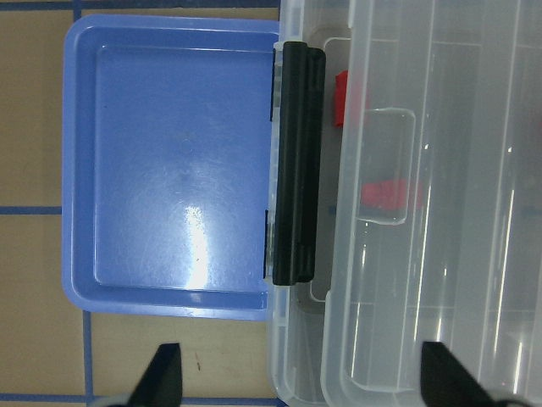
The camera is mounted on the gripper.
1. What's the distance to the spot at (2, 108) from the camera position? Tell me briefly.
The camera is 18.2 inches from the spot at (2, 108).
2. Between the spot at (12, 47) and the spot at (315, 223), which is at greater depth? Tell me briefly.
That's the spot at (12, 47).
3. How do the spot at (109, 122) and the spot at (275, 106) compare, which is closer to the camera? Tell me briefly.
Should be the spot at (275, 106).
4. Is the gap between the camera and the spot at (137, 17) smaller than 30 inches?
yes
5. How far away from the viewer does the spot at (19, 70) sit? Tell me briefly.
Its depth is about 18.1 inches.
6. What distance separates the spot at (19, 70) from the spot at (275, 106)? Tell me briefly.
Approximately 13.9 inches.
